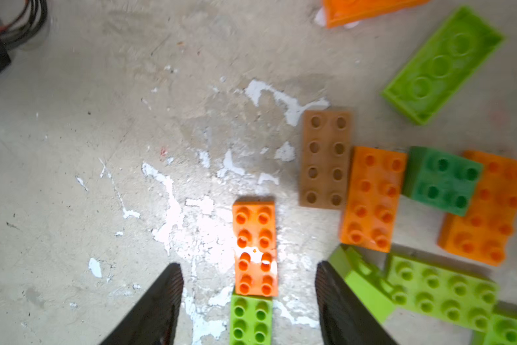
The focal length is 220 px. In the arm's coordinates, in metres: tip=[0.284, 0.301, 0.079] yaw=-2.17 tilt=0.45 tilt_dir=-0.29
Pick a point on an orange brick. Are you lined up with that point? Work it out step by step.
Orange brick: at (254, 247)
Going straight down, the gripper lands at: (261, 221)
Error right in the picture ≈ -0.005 m
Error up in the picture ≈ -0.021 m
Picture right, in the arm's axes = (cos(yaw), sin(yaw)) = (cos(-2.17), sin(-2.17)) = (-0.564, -0.826)
Picture up, in the arm's axes = (-sin(yaw), cos(yaw)) = (0.826, -0.564)
Move = error right * picture right + error up * picture up = -0.005 * (-0.564, -0.826) + (-0.021) * (0.826, -0.564) = (-0.015, 0.016) m
Target = tip + move = (0.284, 0.301) + (-0.015, 0.016) = (0.269, 0.317) m
Distance to move = sqrt((-0.015)^2 + 0.016^2) = 0.022 m
Lined up (within 0.02 m)? 0.022 >= 0.02, so no
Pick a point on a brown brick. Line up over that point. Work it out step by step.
Brown brick: at (325, 159)
Going straight down, the gripper lands at: (261, 221)
Error right in the picture ≈ 0.043 m
Error up in the picture ≈ 0.042 m
Picture right, in the arm's axes = (cos(yaw), sin(yaw)) = (cos(-2.17), sin(-2.17)) = (-0.564, -0.826)
Picture up, in the arm's axes = (-sin(yaw), cos(yaw)) = (0.826, -0.564)
Move = error right * picture right + error up * picture up = 0.043 * (-0.564, -0.826) + 0.042 * (0.826, -0.564) = (0.010, -0.059) m
Target = tip + move = (0.284, 0.301) + (0.010, -0.059) = (0.294, 0.242) m
Distance to move = sqrt(0.010^2 + (-0.059)^2) = 0.060 m
Already lined up (within 0.02 m)? 0.060 >= 0.02, so no
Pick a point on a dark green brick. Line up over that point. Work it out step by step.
Dark green brick: at (443, 178)
Going straight down, the gripper lands at: (261, 221)
Error right in the picture ≈ 0.111 m
Error up in the picture ≈ 0.033 m
Picture right, in the arm's axes = (cos(yaw), sin(yaw)) = (cos(-2.17), sin(-2.17)) = (-0.564, -0.826)
Picture up, in the arm's axes = (-sin(yaw), cos(yaw)) = (0.826, -0.564)
Move = error right * picture right + error up * picture up = 0.111 * (-0.564, -0.826) + 0.033 * (0.826, -0.564) = (-0.035, -0.110) m
Target = tip + move = (0.284, 0.301) + (-0.035, -0.110) = (0.249, 0.191) m
Distance to move = sqrt((-0.035)^2 + (-0.110)^2) = 0.115 m
Already lined up (within 0.02 m)? 0.115 >= 0.02, so no
